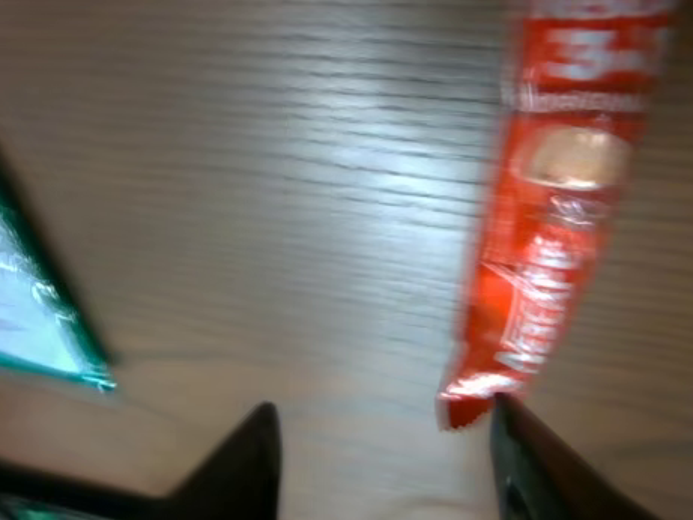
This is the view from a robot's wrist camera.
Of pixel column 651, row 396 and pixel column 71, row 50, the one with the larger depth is pixel column 651, row 396.
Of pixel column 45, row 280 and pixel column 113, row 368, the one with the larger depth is pixel column 113, row 368.
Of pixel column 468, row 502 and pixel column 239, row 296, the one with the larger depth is pixel column 468, row 502.
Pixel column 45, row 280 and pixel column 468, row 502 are 0.219 m apart.
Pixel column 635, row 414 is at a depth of 0.167 m.
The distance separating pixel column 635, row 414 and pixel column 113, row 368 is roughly 0.223 m.
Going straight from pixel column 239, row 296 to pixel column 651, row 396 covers 0.145 m.
